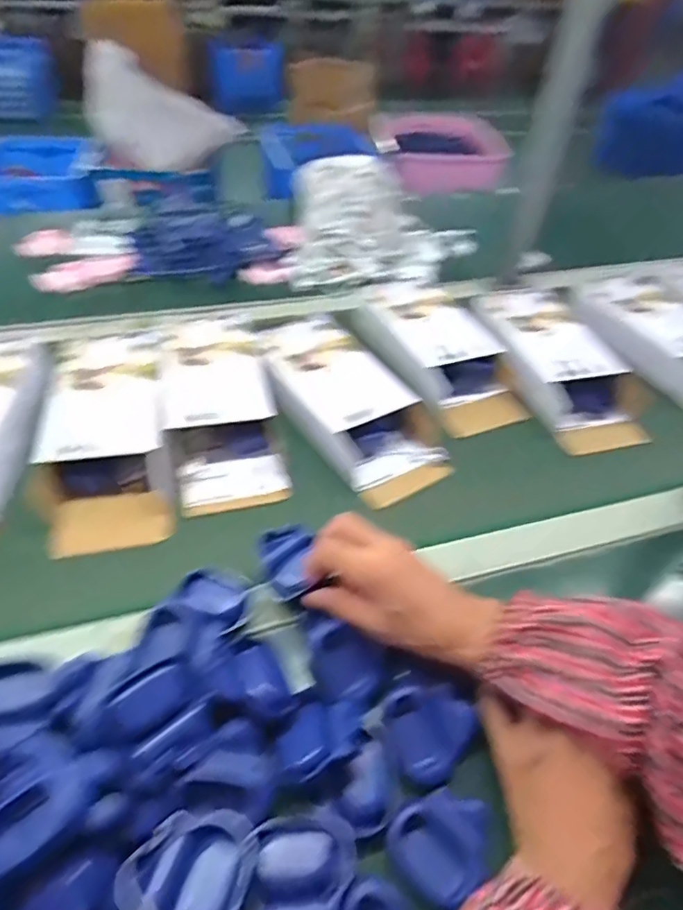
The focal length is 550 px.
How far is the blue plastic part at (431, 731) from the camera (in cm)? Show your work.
Edge pixels: (429, 686), (429, 791)
Physical size ≈ 7.2 cm
Size in the image = 791 − 686 = 105 px
Depth = focal length × physical size ÷ size in the image = 550 × 7.2 ÷ 105 = 37.7 cm
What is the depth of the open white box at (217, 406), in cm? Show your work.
Edge pixels: (197, 319), (236, 511)
Physical size ≈ 20.9 cm
Size in the image = √((236 − 197)² + (511 − 319)²) = 196 px
Depth = focal length × physical size ÷ size in the image = 550 × 20.9 ÷ 196 = 58.6 cm
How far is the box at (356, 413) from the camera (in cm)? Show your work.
Edge pixels: (281, 324), (426, 489)
Physical size ≈ 23.7 cm
Size in the image = √((426 − 281)² + (489 − 324)²) = 220 px
Depth = focal length × physical size ÷ size in the image = 550 × 23.7 ÷ 220 = 59.2 cm
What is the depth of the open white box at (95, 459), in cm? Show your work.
Edge pixels: (88, 340), (111, 551)
Physical size ≈ 20.6 cm
Size in the image = √((111 − 88)² + (551 − 340)²) = 212 px
Depth = focal length × physical size ÷ size in the image = 550 × 20.6 ÷ 212 = 53.4 cm
